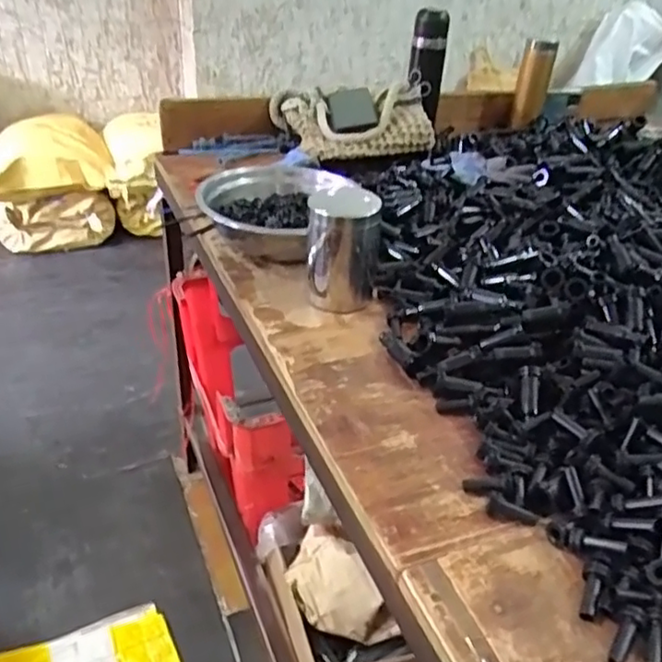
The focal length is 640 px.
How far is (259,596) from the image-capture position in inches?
43.31

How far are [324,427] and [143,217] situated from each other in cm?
190.6

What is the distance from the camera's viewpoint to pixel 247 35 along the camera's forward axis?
261.8 cm

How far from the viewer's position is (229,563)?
50.10 inches

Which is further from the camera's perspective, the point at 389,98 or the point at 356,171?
the point at 389,98

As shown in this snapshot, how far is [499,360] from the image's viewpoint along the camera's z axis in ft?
2.019

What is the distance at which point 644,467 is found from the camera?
0.478 metres

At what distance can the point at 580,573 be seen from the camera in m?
0.448

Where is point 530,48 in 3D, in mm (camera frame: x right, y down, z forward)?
(379, -537, 1217)

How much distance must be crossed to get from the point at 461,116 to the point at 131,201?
139.2cm

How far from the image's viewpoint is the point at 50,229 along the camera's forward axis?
7.202ft

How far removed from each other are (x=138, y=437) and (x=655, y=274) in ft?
4.101

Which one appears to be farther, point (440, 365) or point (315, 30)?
point (315, 30)

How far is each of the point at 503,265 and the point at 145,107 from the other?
2.160m

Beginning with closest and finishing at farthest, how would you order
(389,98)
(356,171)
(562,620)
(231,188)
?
(562,620) → (231,188) → (356,171) → (389,98)

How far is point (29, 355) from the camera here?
1.706 m

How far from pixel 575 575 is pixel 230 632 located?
860 millimetres

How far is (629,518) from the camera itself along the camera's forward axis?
0.459 m

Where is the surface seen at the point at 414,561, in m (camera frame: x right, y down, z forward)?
(0.059, 0.162, 0.450)

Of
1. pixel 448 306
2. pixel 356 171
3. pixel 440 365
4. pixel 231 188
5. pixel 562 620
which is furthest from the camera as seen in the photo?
pixel 356 171

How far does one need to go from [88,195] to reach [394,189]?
1.556m

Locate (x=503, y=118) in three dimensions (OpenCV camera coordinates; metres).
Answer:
(0.354, -0.435, 1.310)

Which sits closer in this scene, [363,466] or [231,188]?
[363,466]
